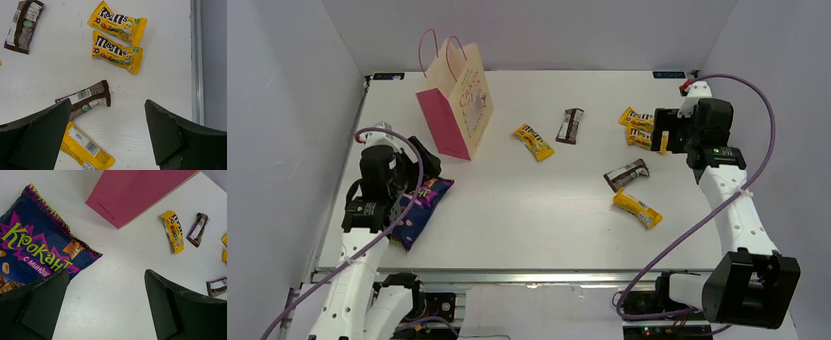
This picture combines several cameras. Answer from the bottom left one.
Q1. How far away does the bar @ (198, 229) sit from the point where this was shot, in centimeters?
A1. 48.2 centimeters

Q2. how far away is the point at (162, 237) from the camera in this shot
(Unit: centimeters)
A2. 43.6 centimeters

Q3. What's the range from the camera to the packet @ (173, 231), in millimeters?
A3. 434 millimeters

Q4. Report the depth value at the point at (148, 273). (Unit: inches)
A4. 5.4 inches

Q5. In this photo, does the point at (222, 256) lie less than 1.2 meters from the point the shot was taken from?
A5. yep

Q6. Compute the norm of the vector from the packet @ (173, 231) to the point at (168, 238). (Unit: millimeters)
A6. 26 millimeters

